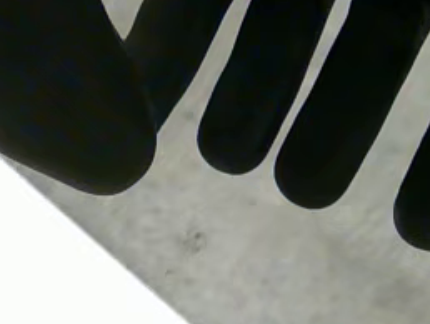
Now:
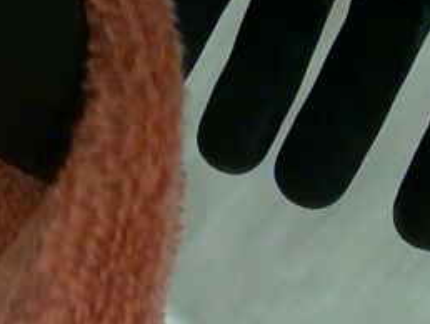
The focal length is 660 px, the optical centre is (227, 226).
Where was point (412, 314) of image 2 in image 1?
[243, 224]
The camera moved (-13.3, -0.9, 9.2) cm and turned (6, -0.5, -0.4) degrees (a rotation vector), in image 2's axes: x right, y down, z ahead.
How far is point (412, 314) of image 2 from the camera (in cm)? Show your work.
In image 1: (243, 224)
Lens distortion: small
Corrected for the turn = (243, 224) rotated by (-6, 0.5, 0.4) degrees = (249, 293)
Disparity in x = 249 − 412 = -163 px
Pixels from centre = 249 − 227 = 22 px
Depth = (focal length × move right − pixels from centre × move ahead) ÷ disparity = (660 × (-13.3) − 22 × 9.2) ÷ (-163) = (-8778 − 202.4) ÷ (-163) = -8980.4 ÷ (-163) = 55.1 cm
